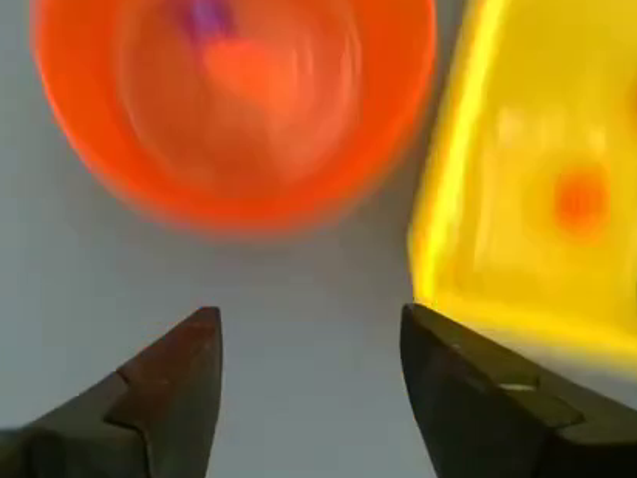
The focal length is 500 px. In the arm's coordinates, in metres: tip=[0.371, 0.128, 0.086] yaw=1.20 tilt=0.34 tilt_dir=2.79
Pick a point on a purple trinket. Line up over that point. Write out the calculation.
Purple trinket: pixel (203, 11)
Spot straight below the gripper: (290, 296)
Error right in the image ≈ -0.033 m
Error up in the image ≈ 0.106 m
Image right, in the arm's axes = (cos(yaw), sin(yaw)) = (cos(1.20), sin(1.20)) = (0.362, 0.932)
Image up, in the arm's axes = (-sin(yaw), cos(yaw)) = (-0.932, 0.362)
Move = error right × image right + error up × image up = -0.033 × (0.362, 0.932) + 0.106 × (-0.932, 0.362) = (-0.111, 0.008) m
Goal = tip + move = (0.371, 0.128) + (-0.111, 0.008) = (0.260, 0.136) m
Length of the move = √((-0.111)² + 0.008²) = 0.111 m
Lined up to begin with (within 0.02 m)? 0.111 ≥ 0.02, so no
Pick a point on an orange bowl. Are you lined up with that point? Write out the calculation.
Orange bowl: pixel (232, 82)
Spot straight below the gripper: (290, 296)
Error right in the image ≈ -0.022 m
Error up in the image ≈ 0.082 m
Image right, in the arm's axes = (cos(yaw), sin(yaw)) = (cos(1.20), sin(1.20)) = (0.362, 0.932)
Image up, in the arm's axes = (-sin(yaw), cos(yaw)) = (-0.932, 0.362)
Move = error right × image right + error up × image up = -0.022 × (0.362, 0.932) + 0.082 × (-0.932, 0.362) = (-0.084, 0.009) m
Goal = tip + move = (0.371, 0.128) + (-0.084, 0.009) = (0.287, 0.137) m
Length of the move = √((-0.084)² + 0.009²) = 0.084 m
Lined up (within 0.02 m)? 0.084 ≥ 0.02, so no
